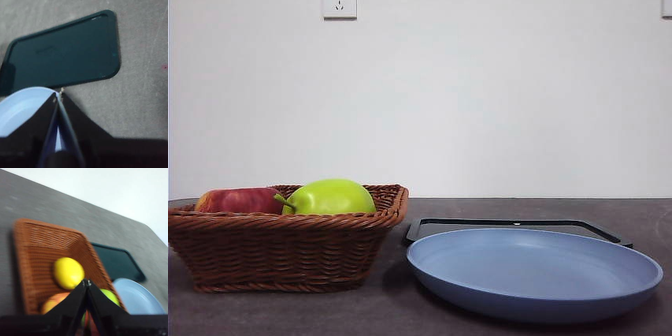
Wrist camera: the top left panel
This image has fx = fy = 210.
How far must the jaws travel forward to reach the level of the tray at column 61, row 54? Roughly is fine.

28 centimetres along the approach axis.

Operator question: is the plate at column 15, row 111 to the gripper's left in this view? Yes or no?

Yes.

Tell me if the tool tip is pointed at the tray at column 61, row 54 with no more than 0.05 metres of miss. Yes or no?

No.

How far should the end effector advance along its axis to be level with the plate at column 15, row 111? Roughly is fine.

21 centimetres.

